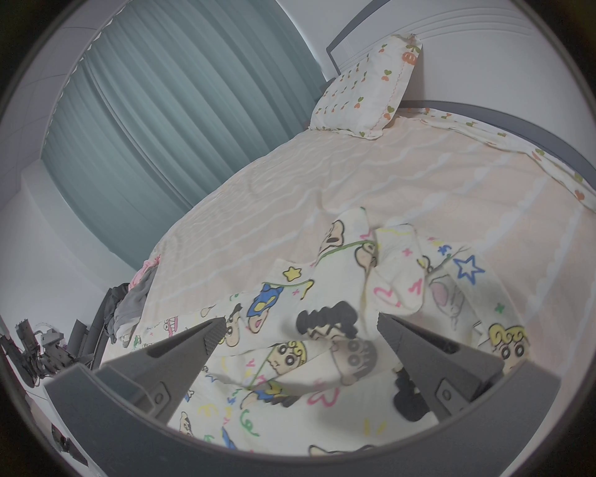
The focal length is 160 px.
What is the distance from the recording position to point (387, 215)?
0.181 m

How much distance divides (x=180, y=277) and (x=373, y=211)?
0.487 metres

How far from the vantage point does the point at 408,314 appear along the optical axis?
88mm

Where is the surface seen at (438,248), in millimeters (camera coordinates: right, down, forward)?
(118, 8, 107)

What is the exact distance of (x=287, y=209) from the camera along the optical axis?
317 mm

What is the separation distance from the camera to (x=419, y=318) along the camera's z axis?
0.281ft

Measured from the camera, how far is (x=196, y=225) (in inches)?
26.83

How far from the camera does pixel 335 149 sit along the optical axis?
0.432 m

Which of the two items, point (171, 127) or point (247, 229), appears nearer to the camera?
point (247, 229)

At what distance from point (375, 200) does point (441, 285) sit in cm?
13.8

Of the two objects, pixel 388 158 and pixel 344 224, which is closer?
pixel 344 224

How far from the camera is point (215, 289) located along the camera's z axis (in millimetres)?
262

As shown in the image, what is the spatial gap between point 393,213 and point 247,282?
22.3cm

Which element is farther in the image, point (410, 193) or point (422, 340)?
point (410, 193)

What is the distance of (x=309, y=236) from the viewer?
0.740 feet

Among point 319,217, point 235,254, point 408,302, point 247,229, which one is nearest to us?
point 408,302

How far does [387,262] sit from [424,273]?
2.9 centimetres

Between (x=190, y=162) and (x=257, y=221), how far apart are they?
1398 millimetres

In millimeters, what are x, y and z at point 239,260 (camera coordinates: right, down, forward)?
(-106, 40, 283)

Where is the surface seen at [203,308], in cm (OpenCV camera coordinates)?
(-15.5, 11.5, 23.0)

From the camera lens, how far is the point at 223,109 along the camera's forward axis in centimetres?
102.1

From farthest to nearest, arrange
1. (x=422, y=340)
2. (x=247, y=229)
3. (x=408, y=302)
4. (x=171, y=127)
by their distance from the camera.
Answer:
(x=171, y=127) → (x=247, y=229) → (x=408, y=302) → (x=422, y=340)

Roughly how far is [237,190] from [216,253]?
0.447 m
